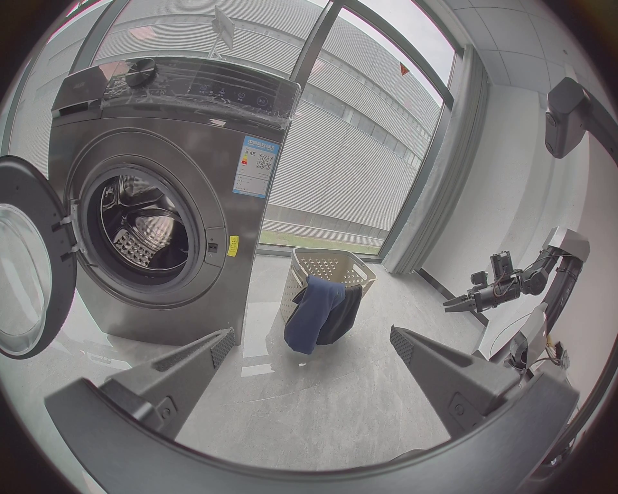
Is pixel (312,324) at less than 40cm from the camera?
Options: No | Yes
No
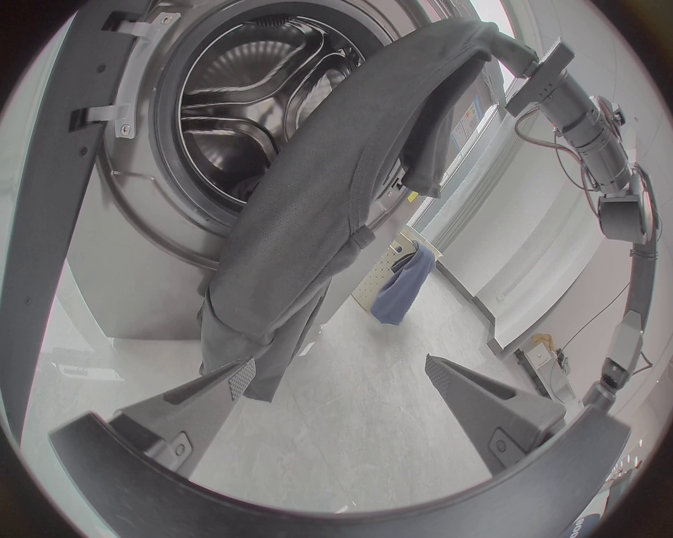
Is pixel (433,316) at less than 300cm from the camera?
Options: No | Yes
Yes
